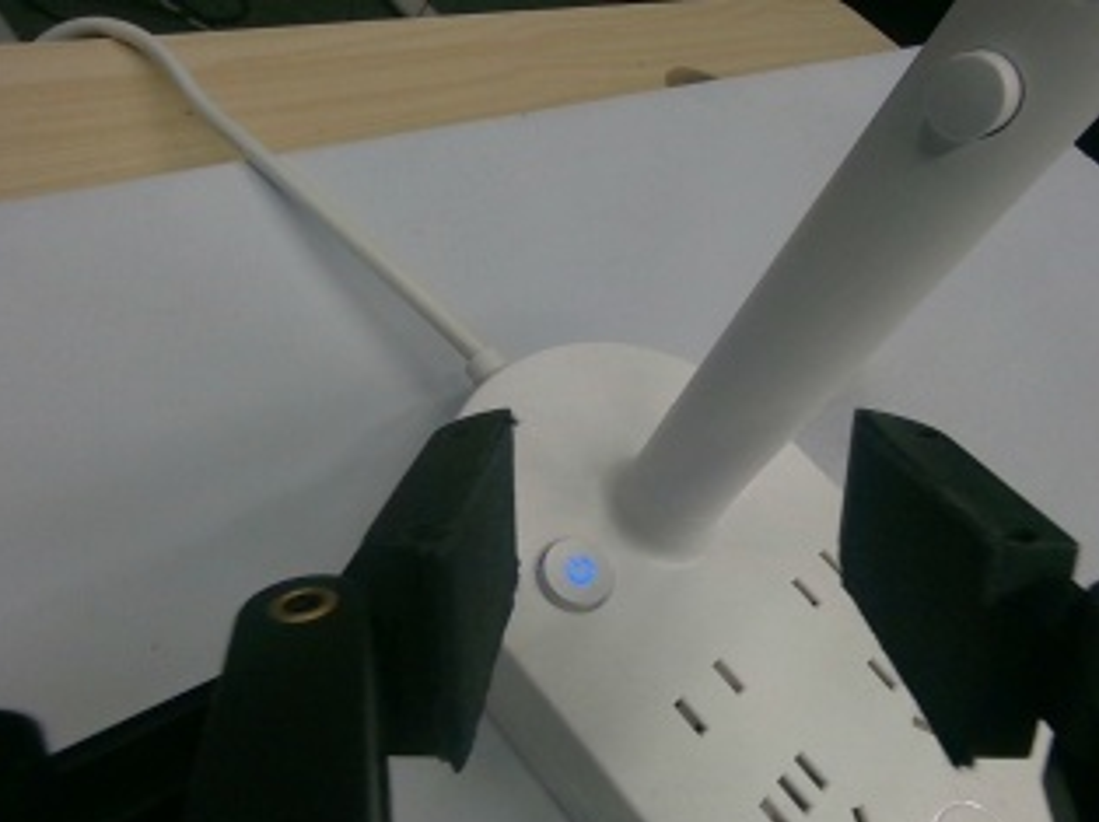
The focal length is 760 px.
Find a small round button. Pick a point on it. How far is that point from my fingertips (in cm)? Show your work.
Where the fingertips would meet: pixel (677, 470), depth ≈ 11.4 cm
Small round button: pixel (572, 571), depth ≈ 15.5 cm
Ahead = object depth - fingertip depth = 15.5 - 11.4 = 4.1 cm
Right of the fingertips ≈ -1.8 cm
Down from the fingertips ≈ 2.3 cm
Total distance = sqrt(ahead^2 + right^2 + down^2) = sqrt(4.1^2 + (-1.8)^2 + 2.3^2) = 5.0 cm
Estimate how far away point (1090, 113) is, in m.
0.086
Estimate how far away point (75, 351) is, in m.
0.179
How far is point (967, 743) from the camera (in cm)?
7.6
